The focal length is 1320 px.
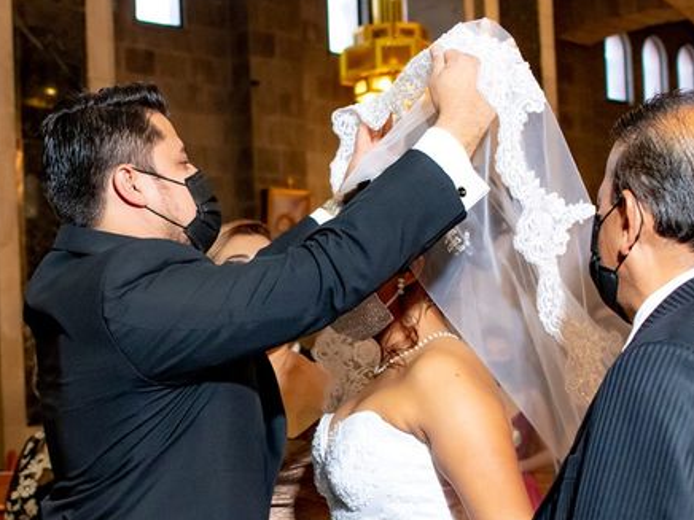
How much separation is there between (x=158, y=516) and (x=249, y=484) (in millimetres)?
167

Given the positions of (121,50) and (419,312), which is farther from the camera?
(121,50)

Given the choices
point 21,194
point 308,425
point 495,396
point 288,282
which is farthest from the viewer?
point 21,194

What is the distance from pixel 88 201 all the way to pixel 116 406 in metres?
0.38

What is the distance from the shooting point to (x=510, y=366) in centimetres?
263

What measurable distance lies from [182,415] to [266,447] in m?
0.23

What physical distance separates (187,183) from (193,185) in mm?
19

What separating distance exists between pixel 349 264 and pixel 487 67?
622mm

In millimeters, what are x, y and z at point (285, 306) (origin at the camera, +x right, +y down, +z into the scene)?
(-94, 71, 2036)

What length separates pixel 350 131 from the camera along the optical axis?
2914 mm

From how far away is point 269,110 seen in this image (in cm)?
1465

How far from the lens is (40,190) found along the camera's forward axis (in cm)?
787

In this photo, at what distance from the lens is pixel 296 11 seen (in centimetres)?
1489

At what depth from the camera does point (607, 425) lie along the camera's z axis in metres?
1.57

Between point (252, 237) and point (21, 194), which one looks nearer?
point (252, 237)

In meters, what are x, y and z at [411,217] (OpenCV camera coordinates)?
(0.10, -0.07, 2.09)

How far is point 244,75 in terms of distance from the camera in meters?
14.5

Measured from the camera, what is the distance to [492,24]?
8.50 feet

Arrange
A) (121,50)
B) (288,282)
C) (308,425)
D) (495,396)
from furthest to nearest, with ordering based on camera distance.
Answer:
(121,50) → (308,425) → (495,396) → (288,282)

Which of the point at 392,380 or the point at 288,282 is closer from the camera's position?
the point at 288,282

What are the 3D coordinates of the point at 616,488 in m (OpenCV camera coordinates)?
(0.31, 0.26, 1.54)

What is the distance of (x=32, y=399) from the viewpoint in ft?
25.8

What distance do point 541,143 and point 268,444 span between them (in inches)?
32.2
